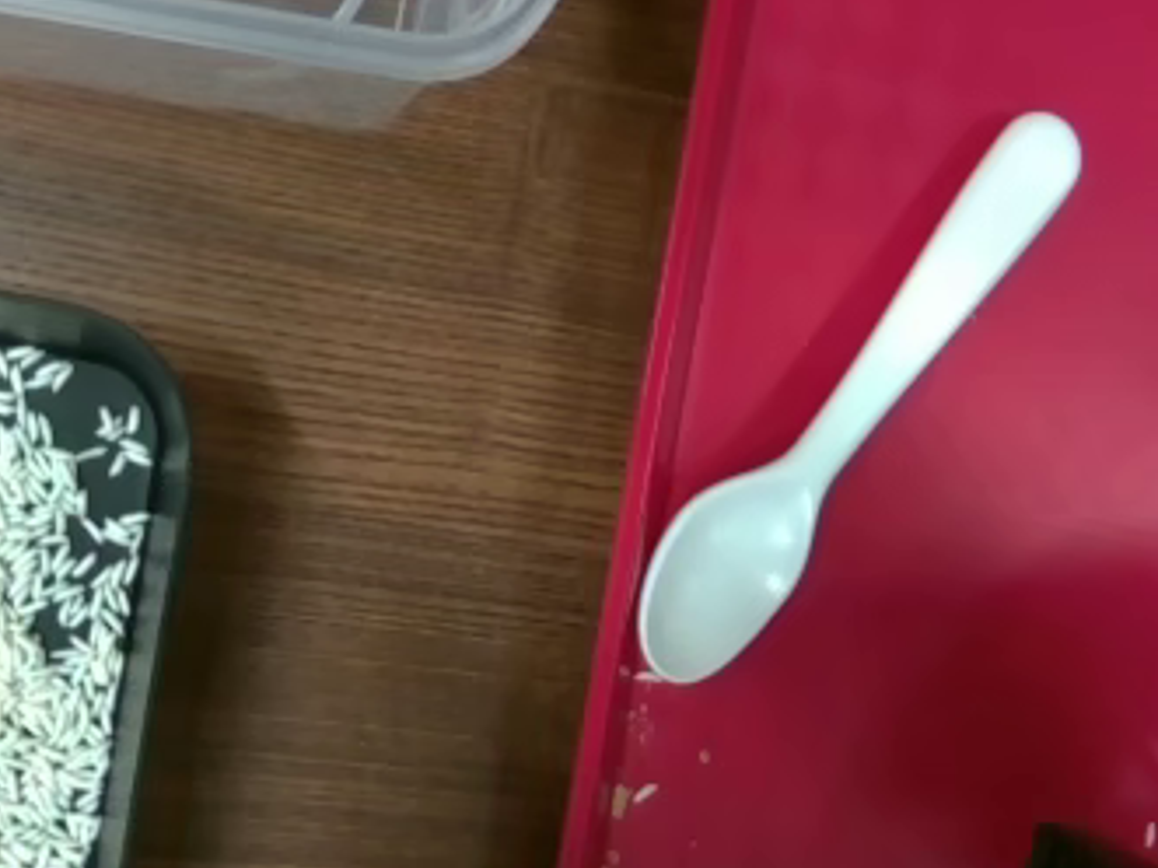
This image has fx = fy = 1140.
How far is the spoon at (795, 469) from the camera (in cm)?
26.5
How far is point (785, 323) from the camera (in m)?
0.26
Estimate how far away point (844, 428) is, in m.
0.26
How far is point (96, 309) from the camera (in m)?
0.24
